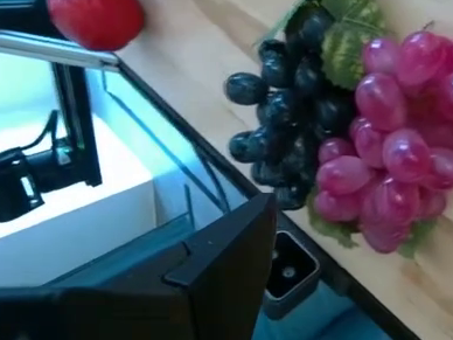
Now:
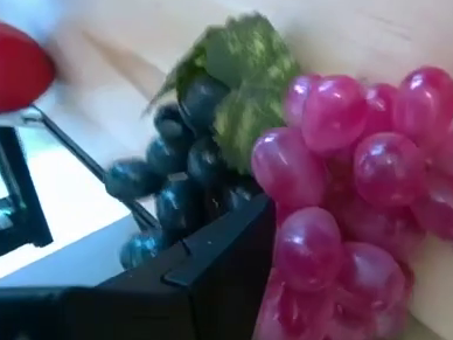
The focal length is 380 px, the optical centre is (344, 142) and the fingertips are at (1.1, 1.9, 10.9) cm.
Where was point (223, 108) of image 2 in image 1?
[329, 33]
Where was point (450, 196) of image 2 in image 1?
out of view
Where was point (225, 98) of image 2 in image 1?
[331, 27]
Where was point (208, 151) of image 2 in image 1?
[310, 69]
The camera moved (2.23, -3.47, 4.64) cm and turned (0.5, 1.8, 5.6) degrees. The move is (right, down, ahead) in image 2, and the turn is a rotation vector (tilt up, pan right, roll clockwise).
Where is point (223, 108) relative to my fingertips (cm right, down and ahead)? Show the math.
In image 1: (329, 33)
Lens distortion: small
Without the rotation = (329, 33) rotated by (-0.5, -1.8, -5.6) degrees = (307, 39)
Disparity in x = 307 − 223 = 84 px
Pixels from centre = 307 − 344 = -37 px
Depth = (focal length × move right − pixels from centre × move ahead) ÷ disparity = (380 × 2.23 − (-37) × 4.64) ÷ 84 = (847.4 − (-171.68)) ÷ 84 = 1019.08 ÷ 84 = 12.1 cm
Right of the camera = (x − centre x) × depth ÷ focal length = (223 − 344) × 12.1 ÷ 380 = -3.9 cm
Down from the camera = (y − centre y) × depth ÷ focal length = (108 − 142) × 12.1 ÷ 380 = -1.1 cm
From the fingertips = (right, down, depth) − fingertips = (-3.9, -1.1, 12.1) − (1.1, 1.9, 10.9) = (-5.0, -3.0, 1.2) cm
Would the fingertips close on that exact spot? no
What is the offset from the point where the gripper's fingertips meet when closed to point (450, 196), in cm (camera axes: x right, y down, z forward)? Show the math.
In image 1: out of view, so can't triangulate
Depth ≈ 9.6 cm
Right of the camera = (x − centre x) × depth ÷ focal length = (450 − 344) × 9.6 ÷ 380 = 2.7 cm
Down from the camera = (y − centre y) × depth ÷ focal length = (196 − 142) × 9.6 ÷ 380 = 1.4 cm
From the fingertips = (right, down, depth) − fingertips = (2.7, 1.4, 9.6) − (1.1, 1.9, 10.9) = (1.6, -0.5, -1.3) cm
Would the fingertips close on that exact spot? yes
